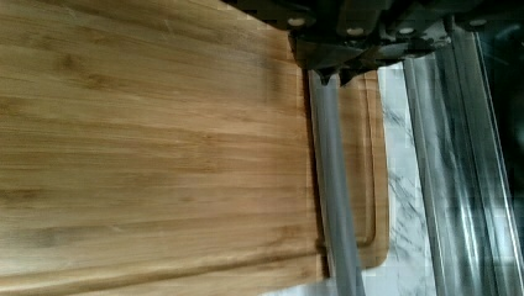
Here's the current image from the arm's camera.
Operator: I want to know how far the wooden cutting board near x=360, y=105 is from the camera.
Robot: roughly 279 millimetres
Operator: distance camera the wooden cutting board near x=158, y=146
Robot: roughly 181 millimetres
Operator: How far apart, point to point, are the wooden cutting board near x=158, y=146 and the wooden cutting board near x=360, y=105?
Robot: roughly 157 millimetres
